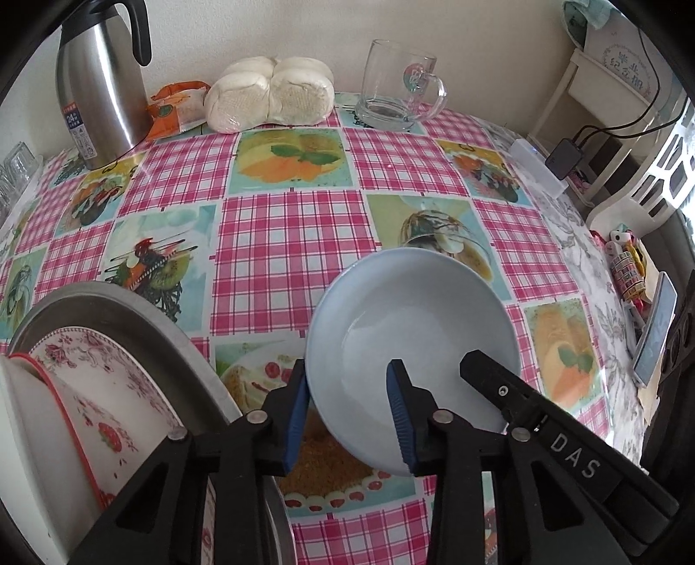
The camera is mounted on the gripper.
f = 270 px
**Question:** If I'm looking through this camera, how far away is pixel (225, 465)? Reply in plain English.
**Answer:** The depth is 5.5 cm.

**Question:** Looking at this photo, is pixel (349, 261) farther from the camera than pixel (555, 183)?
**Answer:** no

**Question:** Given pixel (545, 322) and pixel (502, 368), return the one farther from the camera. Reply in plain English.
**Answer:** Probably pixel (545, 322).

